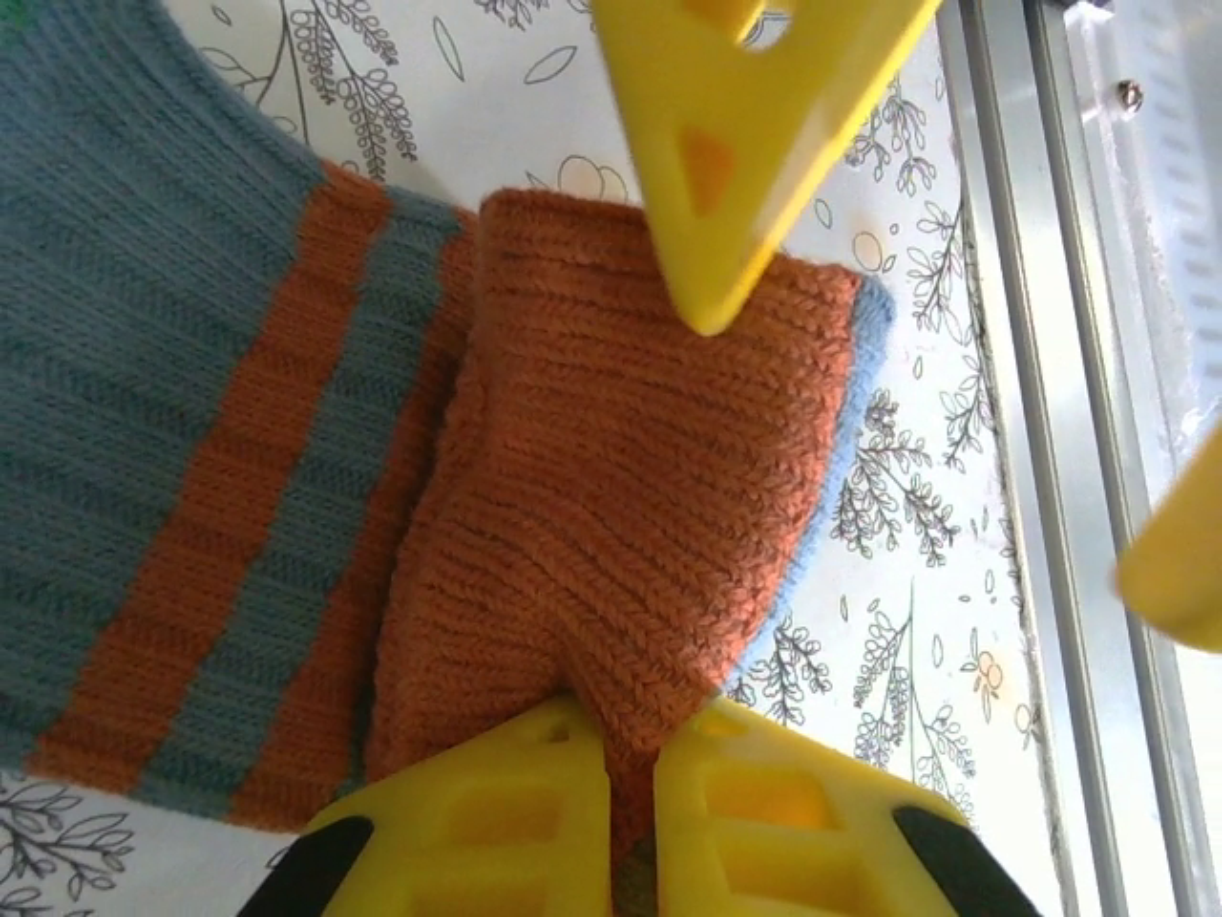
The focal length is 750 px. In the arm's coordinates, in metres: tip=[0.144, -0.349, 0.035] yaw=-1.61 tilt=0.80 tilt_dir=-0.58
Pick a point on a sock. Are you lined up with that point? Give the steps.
Sock: pixel (613, 516)
Where the gripper would land if lowered straight down: (584, 719)
Gap right in the image ≈ -0.011 m (as if seen from straight overhead; perspective puts the point's pixel right of the landing spot)
Gap up in the image ≈ 0.025 m
Image right, in the arm's axes = (cos(yaw), sin(yaw)) = (cos(-1.61), sin(-1.61)) = (-0.039, -0.999)
Image up, in the arm's axes = (-sin(yaw), cos(yaw)) = (0.999, -0.039)
Move = gap right · image right + gap up · image up = -0.011 · (-0.039, -0.999) + 0.025 · (0.999, -0.039) = (0.025, 0.010) m
Target = tip + move = (0.144, -0.349) + (0.025, 0.010) = (0.169, -0.339) m
Distance to move = √(0.025² + 0.010²) = 0.027 m
Lined up (within 0.02 m)? 0.027 ≥ 0.02, so no
